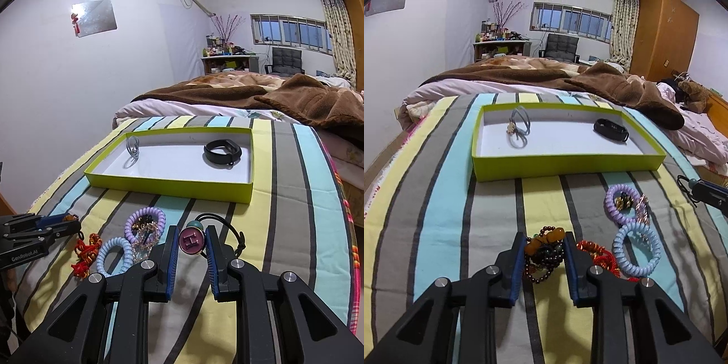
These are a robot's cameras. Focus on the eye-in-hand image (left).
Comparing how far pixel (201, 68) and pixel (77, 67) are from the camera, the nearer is pixel (77, 67).
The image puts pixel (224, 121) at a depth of 388 mm.
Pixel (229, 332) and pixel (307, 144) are 333 mm apart.
